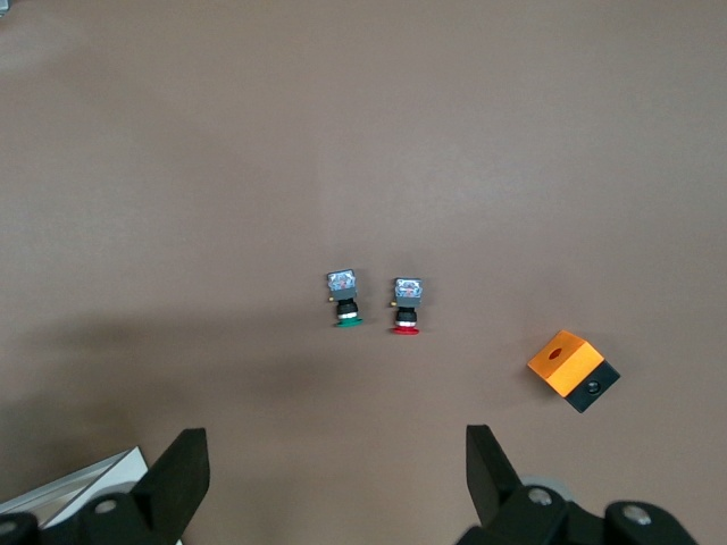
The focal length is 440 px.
[request] Tell me how far the end effector's fingertips are from the green-capped button located at [343, 300]. Tell me briefly.
[reply] 44.9 cm.
